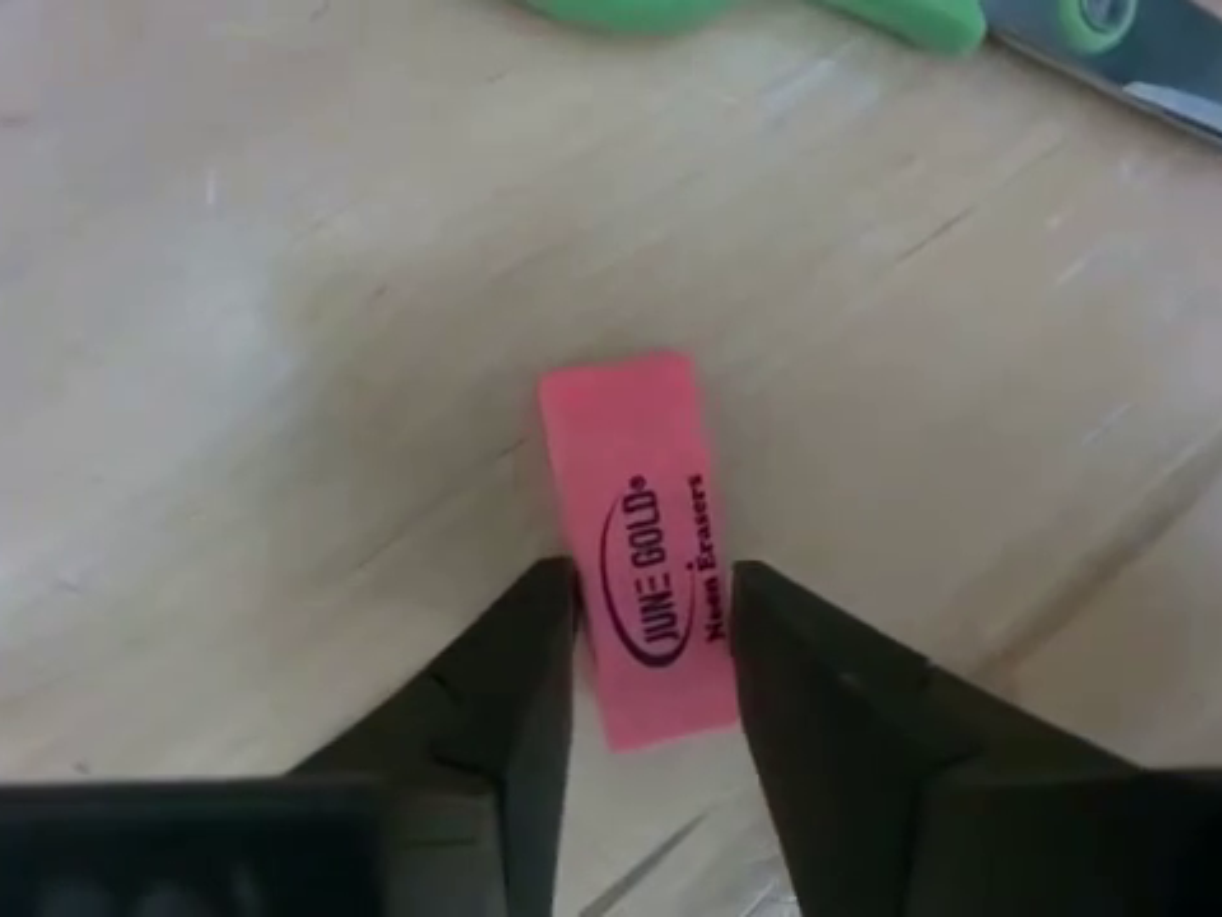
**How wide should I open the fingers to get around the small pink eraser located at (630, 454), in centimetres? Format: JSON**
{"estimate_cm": 1.7}

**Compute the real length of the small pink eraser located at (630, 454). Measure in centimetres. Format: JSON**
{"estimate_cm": 4.6}

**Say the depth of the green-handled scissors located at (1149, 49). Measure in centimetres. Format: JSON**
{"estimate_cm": 10.9}

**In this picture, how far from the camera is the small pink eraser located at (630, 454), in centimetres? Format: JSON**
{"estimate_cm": 9.7}

